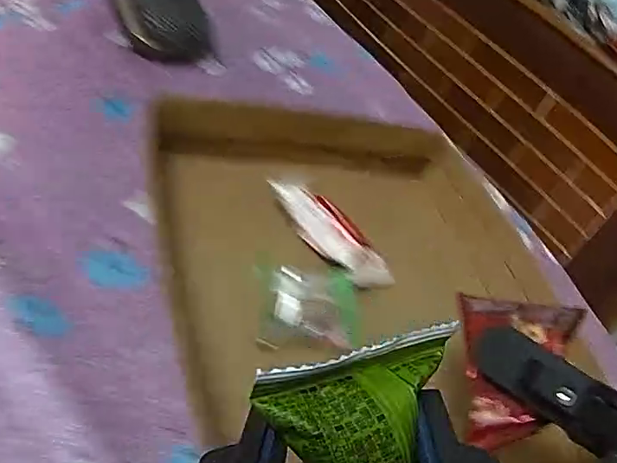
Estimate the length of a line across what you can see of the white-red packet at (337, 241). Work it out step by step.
True span ≈ 8.3 cm
Edges: (274, 180), (385, 287)
Span in the image = √((385 - 274)² + (287 - 180)²) = 154 px
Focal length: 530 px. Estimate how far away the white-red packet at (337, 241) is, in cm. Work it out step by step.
Distance = focal length × true span / span in the image = 530 × 8.3 / 154 = 28.6 cm
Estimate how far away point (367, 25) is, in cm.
115.2
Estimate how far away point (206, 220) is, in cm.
26.4
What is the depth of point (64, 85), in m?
0.286
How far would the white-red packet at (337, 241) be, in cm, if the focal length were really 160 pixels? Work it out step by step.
Distance = focal length × true span / span in the image = 160 × 8.3 / 154 = 8.6 cm
